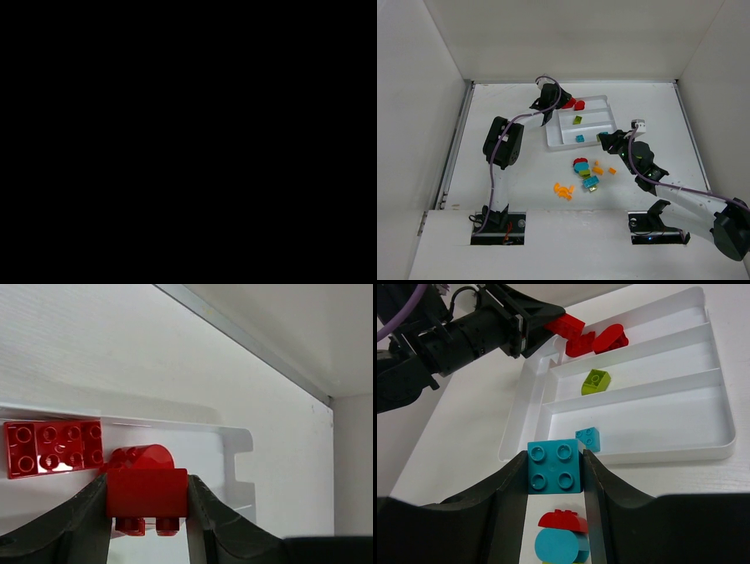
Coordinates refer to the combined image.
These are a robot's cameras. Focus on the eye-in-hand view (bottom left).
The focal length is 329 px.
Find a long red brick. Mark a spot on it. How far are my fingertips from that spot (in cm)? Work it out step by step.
Where the fingertips would meet: at (153, 482), depth ≈ 14.9 cm
Long red brick: at (54, 448), depth ≈ 19.5 cm
Ahead = object depth − fingertip depth = 19.5 − 14.9 = 4.6 cm
Right of the fingertips ≈ -6.1 cm
Down from the fingertips ≈ -1.5 cm
Distance = √(ahead² + right² + down²) = √(4.6² + (-6.1)² + (-1.5)²) = 7.8 cm
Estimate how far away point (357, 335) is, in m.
0.410
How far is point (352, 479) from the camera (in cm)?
65.1
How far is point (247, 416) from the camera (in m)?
0.409
